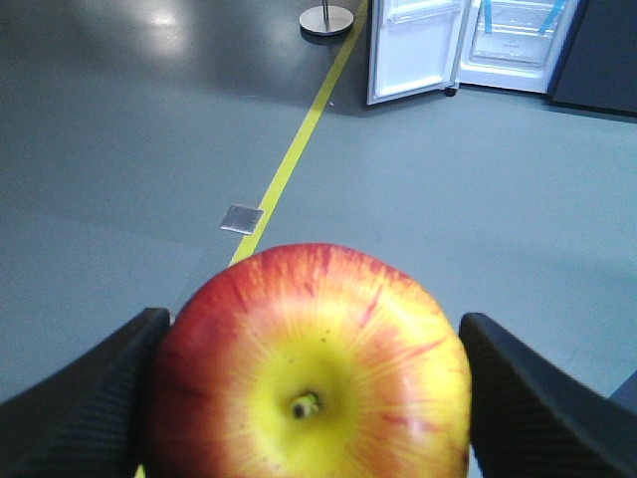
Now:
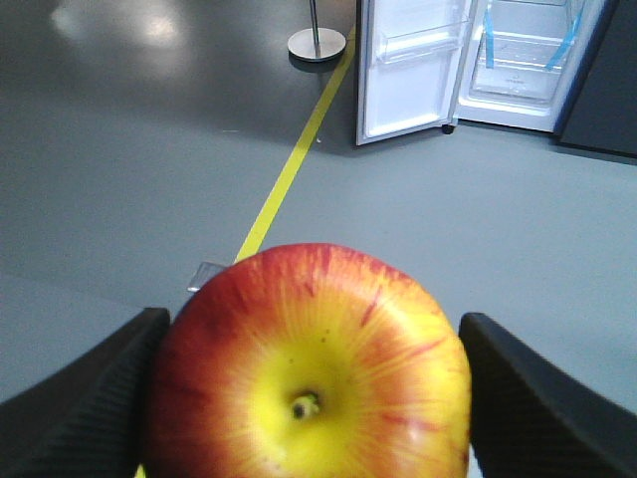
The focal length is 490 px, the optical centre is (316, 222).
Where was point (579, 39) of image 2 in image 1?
[568, 5]
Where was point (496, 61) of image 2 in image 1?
[493, 26]
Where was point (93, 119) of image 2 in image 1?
[120, 87]
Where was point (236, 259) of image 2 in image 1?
[261, 203]
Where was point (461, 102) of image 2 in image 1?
[462, 66]
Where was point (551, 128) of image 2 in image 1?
[544, 90]
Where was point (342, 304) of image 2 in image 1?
moved
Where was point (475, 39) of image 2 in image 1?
[475, 5]
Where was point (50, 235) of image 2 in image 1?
[90, 185]
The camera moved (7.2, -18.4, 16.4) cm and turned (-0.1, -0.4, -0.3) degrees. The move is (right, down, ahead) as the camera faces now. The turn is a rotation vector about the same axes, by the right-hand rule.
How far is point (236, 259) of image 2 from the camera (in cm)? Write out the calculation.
Same point in image 1: (261, 203)
Lens distortion: small
With the camera's turn undone = (261, 203) rotated by (0.1, 0.4, 0.3) degrees = (265, 202)
Shift in y = 202 − 259 = -57 px
Pixels from centre = 202 − 222 = -20 px
Depth = (focal length × move down − pixels from centre × move ahead) ÷ shift = (490 × (-18.4) − (-20) × 16.4) ÷ (-57) = (-9016 − (-328)) ÷ (-57) = -8688 ÷ (-57) = 152.4 cm
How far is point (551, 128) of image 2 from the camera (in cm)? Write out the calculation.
Same point in image 1: (544, 90)
Lens distortion: small
With the camera's turn undone = (544, 90) rotated by (0.1, 0.4, 0.3) degrees = (549, 90)
Shift in y = 90 − 128 = -38 px
Pixels from centre = 90 − 222 = -132 px
Depth = (focal length × move down − pixels from centre × move ahead) ÷ shift = (490 × (-18.4) − (-132) × 16.4) ÷ (-38) = (-9016 − (-2164.8)) ÷ (-38) = -6851.2 ÷ (-38) = 180.3 cm
